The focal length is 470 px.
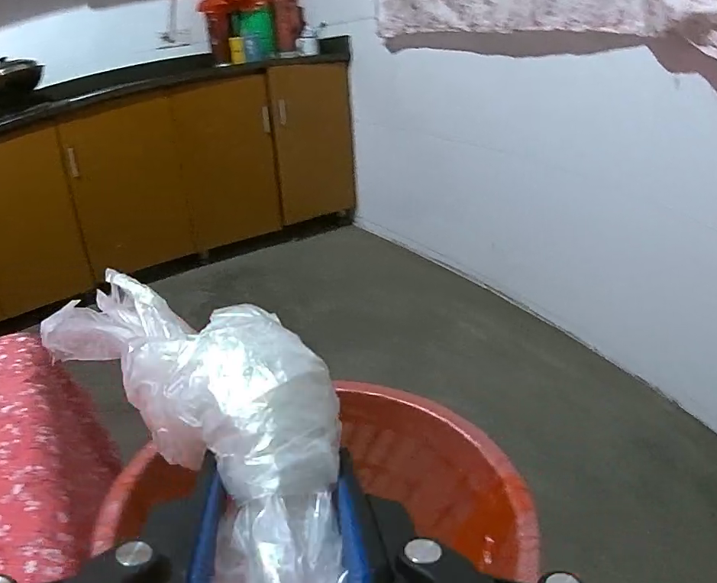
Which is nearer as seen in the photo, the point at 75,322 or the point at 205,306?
the point at 75,322

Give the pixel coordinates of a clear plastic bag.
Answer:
(259, 433)

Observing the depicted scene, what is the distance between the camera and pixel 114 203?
1.48m

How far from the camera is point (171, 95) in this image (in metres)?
1.45

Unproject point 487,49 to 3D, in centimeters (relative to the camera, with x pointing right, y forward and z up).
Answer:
(40.5, 122.7, 71.9)

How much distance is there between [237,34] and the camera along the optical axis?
6.094 feet

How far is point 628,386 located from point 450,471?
1020 millimetres

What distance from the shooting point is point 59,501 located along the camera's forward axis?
265 mm

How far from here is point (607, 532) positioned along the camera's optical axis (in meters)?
0.72

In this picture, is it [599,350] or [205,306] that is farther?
[205,306]

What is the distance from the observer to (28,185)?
4.135ft

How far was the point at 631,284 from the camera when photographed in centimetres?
109.2

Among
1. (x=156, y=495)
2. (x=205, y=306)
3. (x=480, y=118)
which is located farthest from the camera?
(x=205, y=306)

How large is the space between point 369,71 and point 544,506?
158.7 centimetres

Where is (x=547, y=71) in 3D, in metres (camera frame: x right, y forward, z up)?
(0.526, 1.100, 0.598)

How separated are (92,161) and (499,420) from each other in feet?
4.83

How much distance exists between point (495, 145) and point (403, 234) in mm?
624

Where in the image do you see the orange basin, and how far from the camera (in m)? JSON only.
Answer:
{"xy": [473, 464], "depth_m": 0.312}

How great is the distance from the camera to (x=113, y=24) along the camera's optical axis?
164.4 cm
